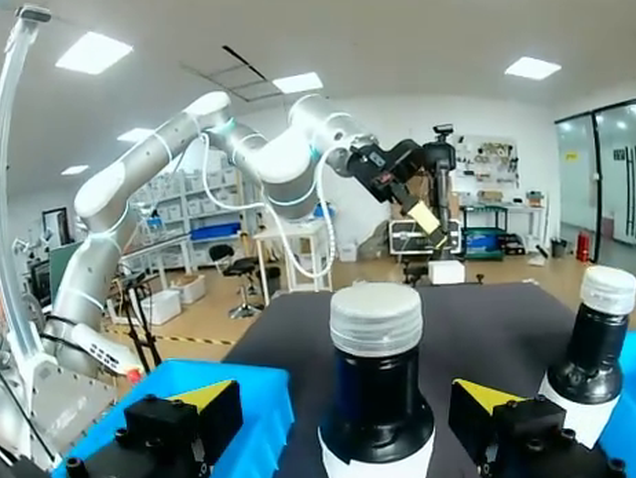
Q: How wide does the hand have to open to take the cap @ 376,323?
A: 3.7 cm.
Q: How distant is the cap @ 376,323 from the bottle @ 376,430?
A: 5.2 cm.
